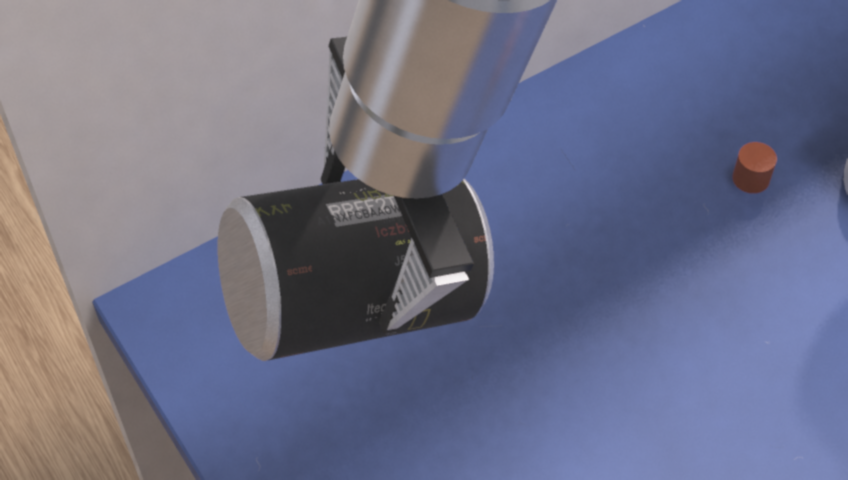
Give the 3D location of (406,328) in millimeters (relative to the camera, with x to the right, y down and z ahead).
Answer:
(-8, 40, 660)

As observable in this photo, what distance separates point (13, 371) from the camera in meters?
1.69

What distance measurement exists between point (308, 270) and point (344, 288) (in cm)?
1.9

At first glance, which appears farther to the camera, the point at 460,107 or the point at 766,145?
the point at 766,145

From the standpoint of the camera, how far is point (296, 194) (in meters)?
0.64

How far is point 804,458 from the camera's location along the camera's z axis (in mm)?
939

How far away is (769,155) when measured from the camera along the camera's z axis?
104.7 cm

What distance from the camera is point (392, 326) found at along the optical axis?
632 mm

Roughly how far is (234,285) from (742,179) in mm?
513

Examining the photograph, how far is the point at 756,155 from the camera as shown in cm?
104.7

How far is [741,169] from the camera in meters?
1.05

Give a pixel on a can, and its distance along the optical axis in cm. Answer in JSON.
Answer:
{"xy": [334, 266], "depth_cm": 62.3}

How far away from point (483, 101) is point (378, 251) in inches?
4.77

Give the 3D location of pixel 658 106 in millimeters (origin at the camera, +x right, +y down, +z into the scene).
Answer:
(180, -102, 1108)

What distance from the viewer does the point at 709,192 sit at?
3.481 ft

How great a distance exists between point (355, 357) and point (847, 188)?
14.98 inches

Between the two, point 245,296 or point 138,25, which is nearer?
point 245,296

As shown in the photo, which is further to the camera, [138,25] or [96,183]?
[96,183]
